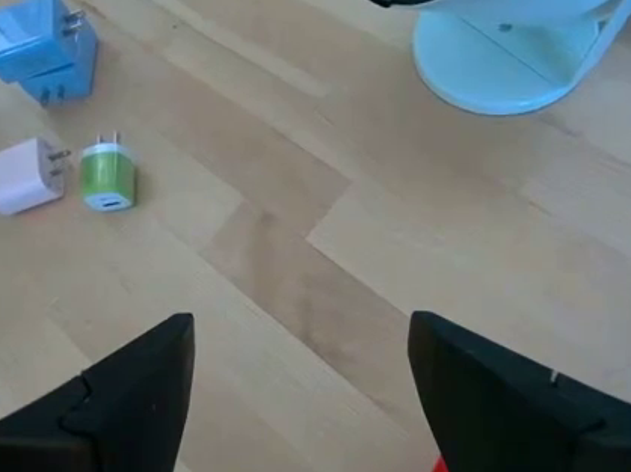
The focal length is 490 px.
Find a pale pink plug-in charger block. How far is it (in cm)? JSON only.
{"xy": [24, 180], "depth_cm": 32.3}
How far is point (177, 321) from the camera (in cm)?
10.0
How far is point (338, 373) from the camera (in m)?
0.264
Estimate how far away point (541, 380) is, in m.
0.072
